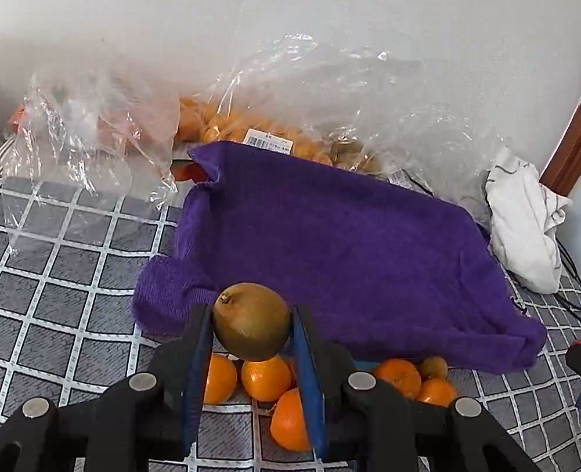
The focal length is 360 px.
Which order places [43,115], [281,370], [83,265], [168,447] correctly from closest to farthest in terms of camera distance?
1. [168,447]
2. [281,370]
3. [83,265]
4. [43,115]

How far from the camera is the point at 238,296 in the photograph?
111 millimetres

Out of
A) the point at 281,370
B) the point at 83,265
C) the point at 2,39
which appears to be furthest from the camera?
the point at 2,39

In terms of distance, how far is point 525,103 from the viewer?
0.525 m

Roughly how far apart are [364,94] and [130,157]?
0.313 m

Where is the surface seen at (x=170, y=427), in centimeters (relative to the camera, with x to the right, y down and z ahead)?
(-2.5, 4.2, 6.6)

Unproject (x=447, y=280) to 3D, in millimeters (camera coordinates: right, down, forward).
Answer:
(175, 50, 369)

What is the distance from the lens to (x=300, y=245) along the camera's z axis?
0.339 metres

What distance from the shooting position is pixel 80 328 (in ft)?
0.699

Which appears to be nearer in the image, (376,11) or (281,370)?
(281,370)

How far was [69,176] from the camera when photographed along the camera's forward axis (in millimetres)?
284

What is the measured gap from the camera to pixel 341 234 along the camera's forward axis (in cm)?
36.8

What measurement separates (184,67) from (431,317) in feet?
1.400

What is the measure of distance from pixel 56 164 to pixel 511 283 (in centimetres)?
54.5

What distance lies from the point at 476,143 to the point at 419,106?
100mm

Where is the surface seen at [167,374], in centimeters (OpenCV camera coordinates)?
(-2.9, 3.4, 7.9)

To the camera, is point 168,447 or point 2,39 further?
point 2,39

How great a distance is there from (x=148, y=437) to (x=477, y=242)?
1.396 feet

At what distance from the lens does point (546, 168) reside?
63.0cm

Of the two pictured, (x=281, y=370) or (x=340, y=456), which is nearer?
(x=340, y=456)

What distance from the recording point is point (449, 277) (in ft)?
1.231

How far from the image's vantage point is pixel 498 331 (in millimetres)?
324

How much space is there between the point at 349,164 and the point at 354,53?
14.0 centimetres
